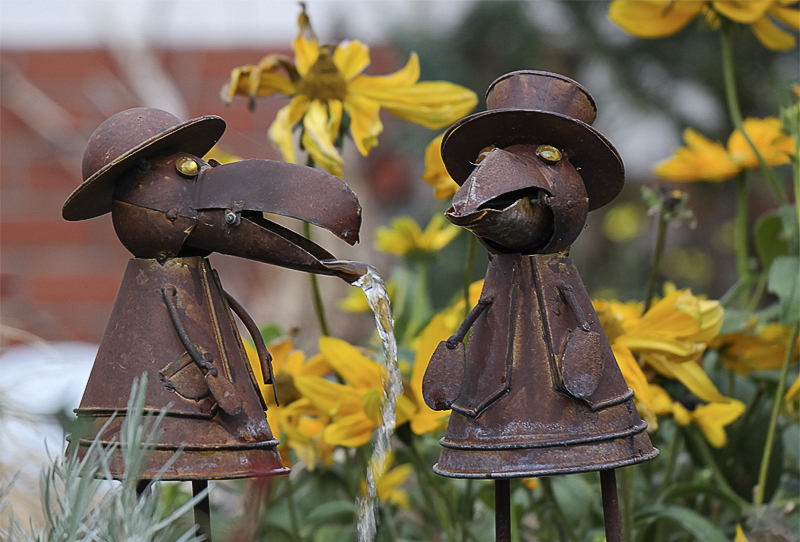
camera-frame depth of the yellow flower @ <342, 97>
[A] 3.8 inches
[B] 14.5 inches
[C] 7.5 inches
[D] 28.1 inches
D
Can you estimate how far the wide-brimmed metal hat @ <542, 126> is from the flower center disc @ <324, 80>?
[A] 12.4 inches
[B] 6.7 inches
B
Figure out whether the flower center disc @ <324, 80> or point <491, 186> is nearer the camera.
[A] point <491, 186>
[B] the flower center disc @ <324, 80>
A
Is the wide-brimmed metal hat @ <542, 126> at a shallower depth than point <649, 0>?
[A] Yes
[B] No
A
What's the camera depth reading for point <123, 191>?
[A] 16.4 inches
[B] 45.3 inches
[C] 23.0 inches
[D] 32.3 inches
C
